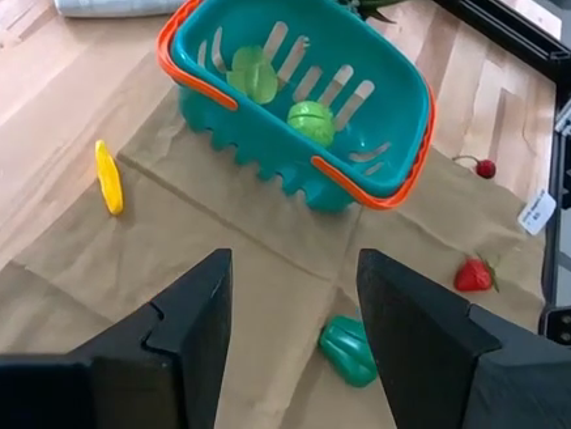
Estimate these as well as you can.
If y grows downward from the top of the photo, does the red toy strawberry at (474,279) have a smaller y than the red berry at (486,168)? no
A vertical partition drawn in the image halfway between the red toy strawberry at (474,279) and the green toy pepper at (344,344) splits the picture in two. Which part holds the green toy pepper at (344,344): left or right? left
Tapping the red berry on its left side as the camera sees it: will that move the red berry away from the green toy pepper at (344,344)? yes
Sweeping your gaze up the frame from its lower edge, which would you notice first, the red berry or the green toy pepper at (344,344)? the green toy pepper
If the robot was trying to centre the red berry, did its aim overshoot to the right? no
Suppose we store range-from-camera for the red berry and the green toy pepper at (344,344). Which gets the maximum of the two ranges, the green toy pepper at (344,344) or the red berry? the red berry
